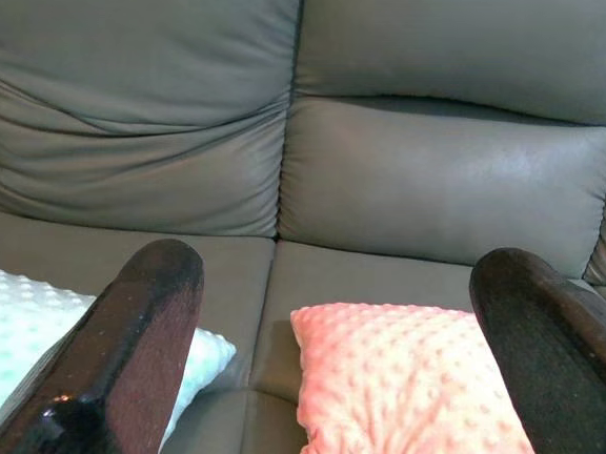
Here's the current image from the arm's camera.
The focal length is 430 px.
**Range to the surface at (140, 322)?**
66 millimetres.

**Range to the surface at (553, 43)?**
596 millimetres.

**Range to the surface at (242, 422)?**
436 millimetres.

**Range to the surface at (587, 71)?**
620 millimetres.

